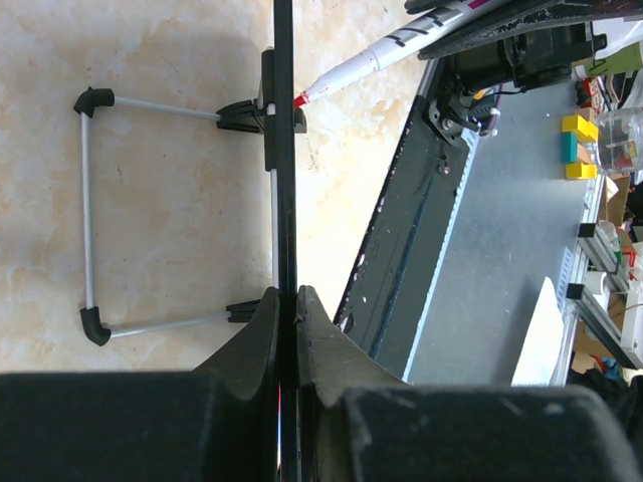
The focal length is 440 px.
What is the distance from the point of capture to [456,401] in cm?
3.3

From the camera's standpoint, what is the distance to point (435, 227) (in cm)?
51.8

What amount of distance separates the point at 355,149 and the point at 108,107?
9.18 inches

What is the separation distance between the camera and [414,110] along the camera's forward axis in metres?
0.492

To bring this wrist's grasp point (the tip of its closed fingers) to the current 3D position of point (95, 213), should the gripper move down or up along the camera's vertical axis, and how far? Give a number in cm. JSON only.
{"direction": "up", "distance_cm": 3.7}

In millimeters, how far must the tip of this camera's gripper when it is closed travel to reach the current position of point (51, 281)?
179

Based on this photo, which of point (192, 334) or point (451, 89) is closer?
point (192, 334)

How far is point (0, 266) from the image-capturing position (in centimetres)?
22.8

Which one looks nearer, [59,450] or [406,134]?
[59,450]

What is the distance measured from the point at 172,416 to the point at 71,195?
0.875 feet

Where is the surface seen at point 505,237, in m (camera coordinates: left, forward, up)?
(-0.263, 0.640, 0.005)

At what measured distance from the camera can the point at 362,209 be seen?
437mm

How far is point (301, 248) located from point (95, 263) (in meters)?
0.172

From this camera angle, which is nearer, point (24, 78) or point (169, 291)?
point (24, 78)

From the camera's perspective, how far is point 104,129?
0.266 m

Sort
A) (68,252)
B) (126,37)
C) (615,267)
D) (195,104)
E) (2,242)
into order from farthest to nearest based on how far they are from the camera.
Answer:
1. (615,267)
2. (195,104)
3. (126,37)
4. (68,252)
5. (2,242)

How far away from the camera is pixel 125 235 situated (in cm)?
27.5

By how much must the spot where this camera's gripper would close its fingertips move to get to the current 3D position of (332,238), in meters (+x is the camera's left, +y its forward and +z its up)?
(-0.020, 0.258, 0.022)

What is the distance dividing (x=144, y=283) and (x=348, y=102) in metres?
0.257

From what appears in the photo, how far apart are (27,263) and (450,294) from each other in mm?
447

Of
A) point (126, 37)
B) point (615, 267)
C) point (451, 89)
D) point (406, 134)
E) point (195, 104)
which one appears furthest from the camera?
point (615, 267)

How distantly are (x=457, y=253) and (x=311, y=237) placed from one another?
241mm

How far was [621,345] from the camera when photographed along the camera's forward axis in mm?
939

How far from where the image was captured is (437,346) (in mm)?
522

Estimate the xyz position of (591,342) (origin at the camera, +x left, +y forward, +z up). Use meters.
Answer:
(-0.620, 1.037, -0.235)

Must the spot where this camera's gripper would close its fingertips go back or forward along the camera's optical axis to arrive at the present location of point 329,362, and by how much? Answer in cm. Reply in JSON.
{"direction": "back", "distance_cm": 6.6}

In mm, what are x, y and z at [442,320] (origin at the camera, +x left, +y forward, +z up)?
(-143, 529, -95)
